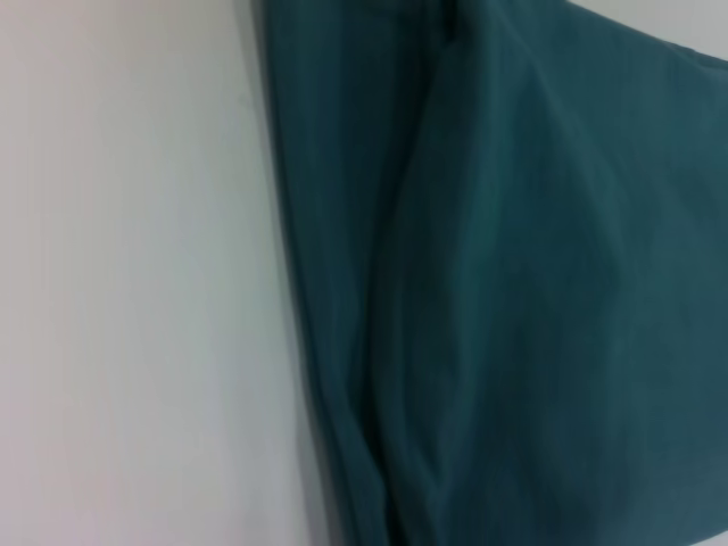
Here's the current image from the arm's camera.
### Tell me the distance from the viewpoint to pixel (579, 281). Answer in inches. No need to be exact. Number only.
9

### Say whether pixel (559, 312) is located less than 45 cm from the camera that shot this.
Yes.

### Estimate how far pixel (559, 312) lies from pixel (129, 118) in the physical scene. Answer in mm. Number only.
140

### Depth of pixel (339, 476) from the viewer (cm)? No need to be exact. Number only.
19

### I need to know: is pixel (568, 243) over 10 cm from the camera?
Yes.

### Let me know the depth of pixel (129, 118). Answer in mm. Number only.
178

